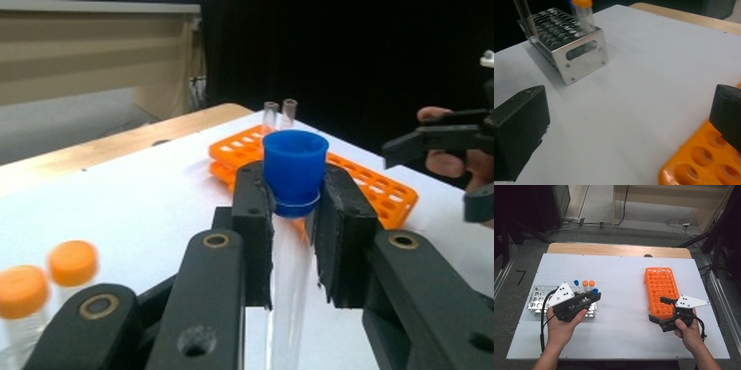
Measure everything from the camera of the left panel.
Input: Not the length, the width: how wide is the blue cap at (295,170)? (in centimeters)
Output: 1.8
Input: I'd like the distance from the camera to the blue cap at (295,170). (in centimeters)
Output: 9.2
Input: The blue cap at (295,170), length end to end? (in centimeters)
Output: 2.7
